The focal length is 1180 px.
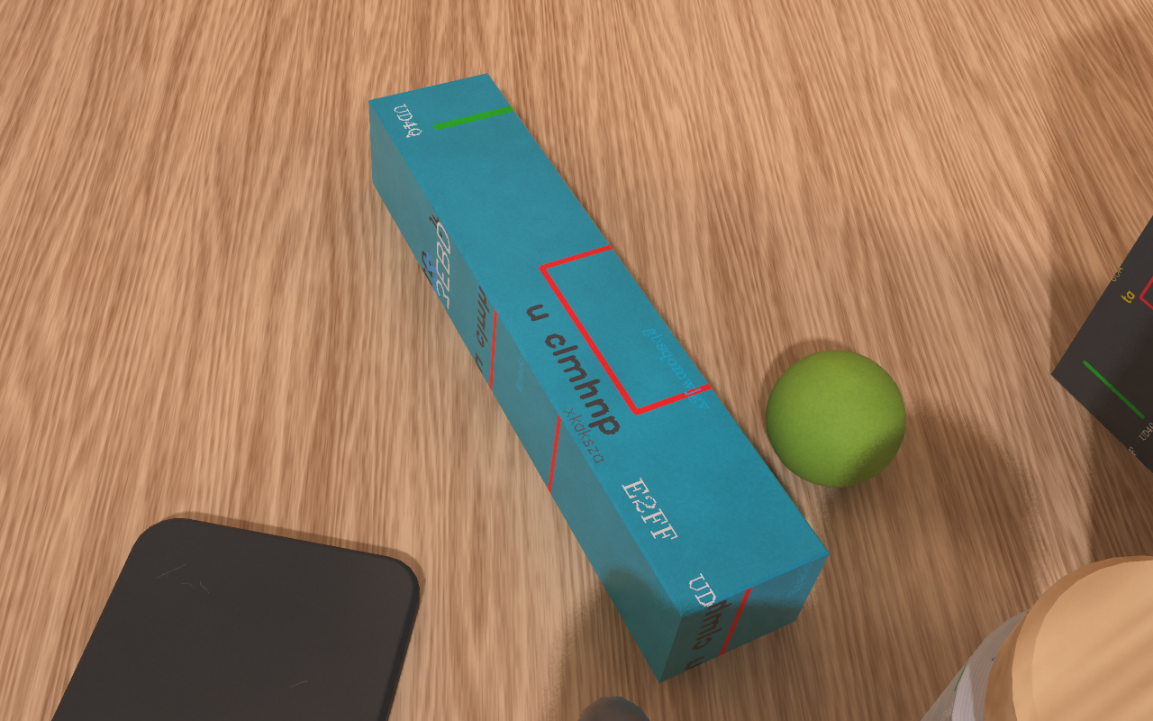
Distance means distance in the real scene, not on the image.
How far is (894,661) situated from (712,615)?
2.50 inches

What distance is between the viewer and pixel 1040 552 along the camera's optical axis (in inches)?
13.57

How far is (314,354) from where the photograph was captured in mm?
366

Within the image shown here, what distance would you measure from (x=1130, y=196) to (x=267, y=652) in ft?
1.173

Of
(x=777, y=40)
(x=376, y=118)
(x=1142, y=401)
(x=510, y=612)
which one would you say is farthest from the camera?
(x=777, y=40)

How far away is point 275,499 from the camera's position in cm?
33.1

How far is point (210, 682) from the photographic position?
0.287 metres

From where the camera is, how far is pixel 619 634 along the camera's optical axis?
31.5cm

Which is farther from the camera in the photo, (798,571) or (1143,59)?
(1143,59)

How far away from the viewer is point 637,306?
34.0 centimetres

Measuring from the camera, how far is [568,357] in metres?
0.326

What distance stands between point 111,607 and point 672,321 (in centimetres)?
19.0

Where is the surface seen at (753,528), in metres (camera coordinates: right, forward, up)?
(0.044, 0.296, -0.042)

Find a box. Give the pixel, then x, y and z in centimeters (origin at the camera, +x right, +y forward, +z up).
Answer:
(593,380), at (0.5, 32.1, -0.6)

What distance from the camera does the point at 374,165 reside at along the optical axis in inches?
16.03

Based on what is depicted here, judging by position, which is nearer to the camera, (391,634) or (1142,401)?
(391,634)

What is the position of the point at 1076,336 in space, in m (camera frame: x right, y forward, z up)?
(0.158, 0.374, 0.008)
